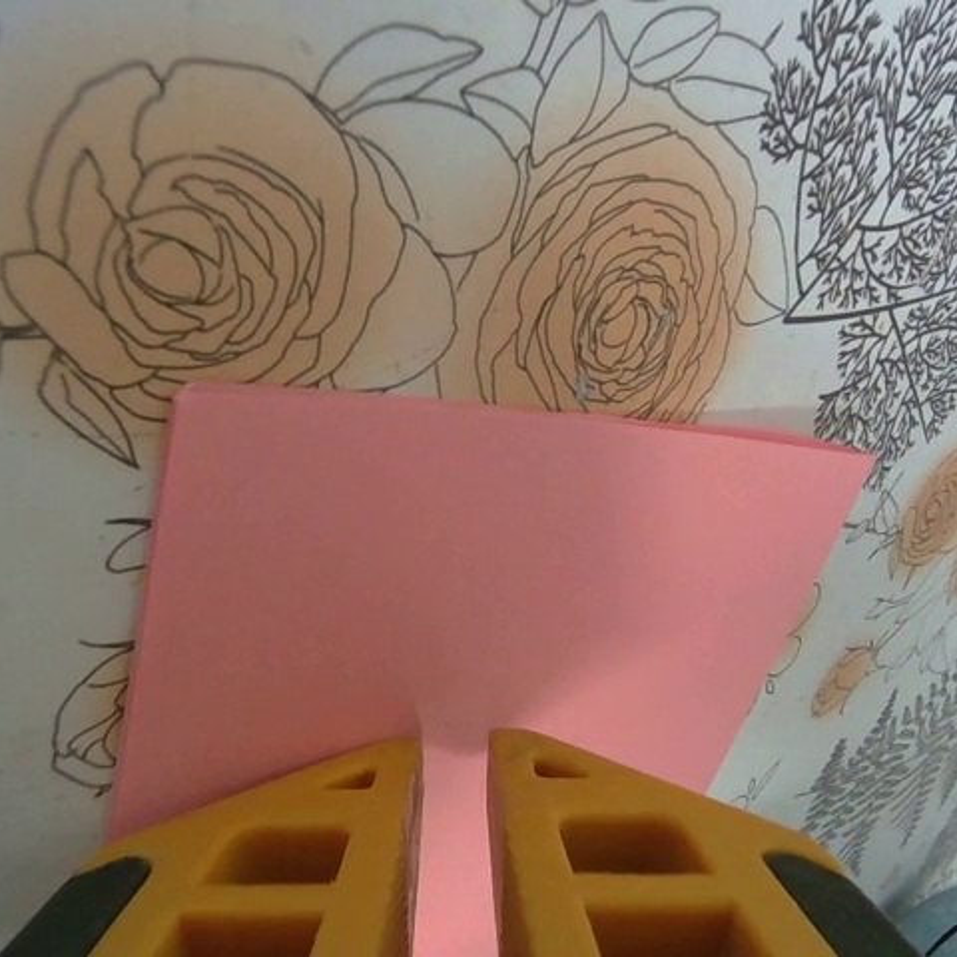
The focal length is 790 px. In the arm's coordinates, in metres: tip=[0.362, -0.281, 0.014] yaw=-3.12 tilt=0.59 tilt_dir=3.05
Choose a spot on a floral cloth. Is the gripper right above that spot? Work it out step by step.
Floral cloth: at (208, 240)
Spot straight below the gripper: (441, 755)
Gap right in the image ≈ -0.019 m
Gap up in the image ≈ 0.064 m
Image right, in the arm's axes = (cos(yaw), sin(yaw)) = (cos(-3.12), sin(-3.12)) = (-1.000, -0.022)
Image up, in the arm's axes = (-sin(yaw), cos(yaw)) = (0.022, -1.000)
Move = gap right × image right + gap up × image up = -0.019 × (-1.000, -0.022) + 0.064 × (0.022, -1.000) = (0.020, -0.064) m
Goal = tip + move = (0.362, -0.281) + (0.020, -0.064) = (0.382, -0.345) m
Length of the move = √(0.020² + (-0.064)²) = 0.067 m
Lined up (within 0.02 m)? 0.067 ≥ 0.02, so no
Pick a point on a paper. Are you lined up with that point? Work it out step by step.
Paper: at (487, 579)
Spot straight below the gripper: (441, 755)
Gap right in the image ≈ 0.007 m
Gap up in the image ≈ 0.024 m
Image right, in the arm's axes = (cos(yaw), sin(yaw)) = (cos(-3.12), sin(-3.12)) = (-1.000, -0.022)
Image up, in the arm's axes = (-sin(yaw), cos(yaw)) = (0.022, -1.000)
Move = gap right × image right + gap up × image up = 0.007 × (-1.000, -0.022) + 0.024 × (0.022, -1.000) = (-0.006, -0.024) m
Goal = tip + move = (0.362, -0.281) + (-0.006, -0.024) = (0.356, -0.305) m
Length of the move = √((-0.006)² + (-0.024)²) = 0.025 m
Lined up (within 0.02 m)? 0.025 ≥ 0.02, so no
